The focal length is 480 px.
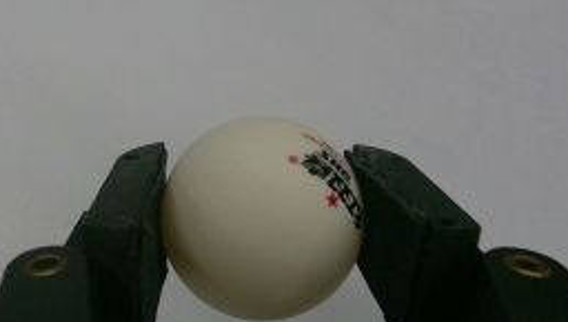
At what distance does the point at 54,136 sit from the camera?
0.582 feet

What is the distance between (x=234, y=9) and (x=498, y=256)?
0.195m

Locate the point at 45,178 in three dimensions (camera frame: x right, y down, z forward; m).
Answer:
(-0.088, 0.007, 0.168)

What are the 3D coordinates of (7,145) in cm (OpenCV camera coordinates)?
(-10.5, -0.6, 17.0)

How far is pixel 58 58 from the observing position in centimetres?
19.6

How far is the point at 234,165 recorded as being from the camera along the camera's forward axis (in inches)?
3.26

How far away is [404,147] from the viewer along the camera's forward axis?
0.730 feet

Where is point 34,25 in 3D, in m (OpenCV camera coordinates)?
(-0.111, -0.061, 0.202)

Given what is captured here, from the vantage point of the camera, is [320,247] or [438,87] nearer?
[320,247]

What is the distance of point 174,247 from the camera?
86mm

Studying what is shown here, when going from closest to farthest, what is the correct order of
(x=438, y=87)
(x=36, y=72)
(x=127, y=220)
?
(x=127, y=220)
(x=36, y=72)
(x=438, y=87)

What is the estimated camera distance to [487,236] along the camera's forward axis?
0.691ft

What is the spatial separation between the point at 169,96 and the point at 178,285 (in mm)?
81

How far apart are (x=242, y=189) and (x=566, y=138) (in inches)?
8.81

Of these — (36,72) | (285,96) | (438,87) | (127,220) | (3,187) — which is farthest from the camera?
(438,87)

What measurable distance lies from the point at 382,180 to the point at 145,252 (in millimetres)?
43

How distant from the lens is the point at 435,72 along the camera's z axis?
0.253 m

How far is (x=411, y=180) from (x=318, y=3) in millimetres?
190

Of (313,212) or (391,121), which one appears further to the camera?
(391,121)

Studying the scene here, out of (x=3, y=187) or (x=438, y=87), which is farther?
(x=438, y=87)

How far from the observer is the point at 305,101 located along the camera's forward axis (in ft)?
0.724

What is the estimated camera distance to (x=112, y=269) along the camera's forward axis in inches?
2.77
